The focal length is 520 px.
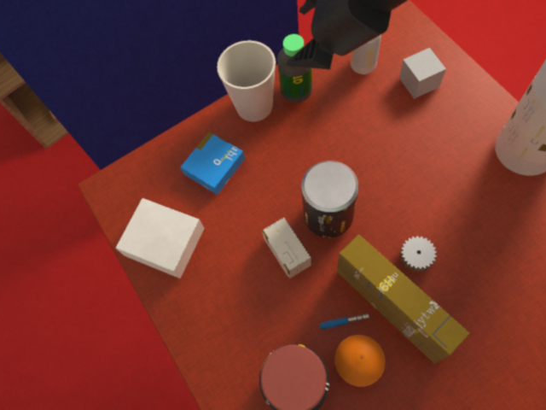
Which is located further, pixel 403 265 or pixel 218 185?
pixel 218 185

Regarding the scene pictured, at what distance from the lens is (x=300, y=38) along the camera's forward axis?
76.8 centimetres

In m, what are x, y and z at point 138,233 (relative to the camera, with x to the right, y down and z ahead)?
(-0.196, 0.042, 0.753)

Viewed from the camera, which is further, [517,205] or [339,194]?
[517,205]

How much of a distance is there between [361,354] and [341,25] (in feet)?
1.27

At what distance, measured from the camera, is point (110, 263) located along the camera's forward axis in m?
1.71

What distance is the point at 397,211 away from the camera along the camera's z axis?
77.7 centimetres

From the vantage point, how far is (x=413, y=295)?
639 millimetres

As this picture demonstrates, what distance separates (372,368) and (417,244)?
0.19 metres

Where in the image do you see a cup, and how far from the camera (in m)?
(246, 73), 0.837 m

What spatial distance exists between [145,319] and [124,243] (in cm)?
94.5

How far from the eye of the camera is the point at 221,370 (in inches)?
27.87

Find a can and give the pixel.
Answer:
(329, 198)

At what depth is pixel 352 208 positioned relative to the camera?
27.62 inches

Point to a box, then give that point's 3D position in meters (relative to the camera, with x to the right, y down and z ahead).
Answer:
[287,248], at (0.019, 0.060, 0.726)

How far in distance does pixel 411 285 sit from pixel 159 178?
422 mm

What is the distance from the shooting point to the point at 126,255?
0.77 m

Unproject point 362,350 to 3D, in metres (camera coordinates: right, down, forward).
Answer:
(0.110, 0.180, 0.649)

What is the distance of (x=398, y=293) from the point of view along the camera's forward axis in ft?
2.10

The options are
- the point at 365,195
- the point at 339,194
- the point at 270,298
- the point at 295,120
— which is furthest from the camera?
the point at 295,120
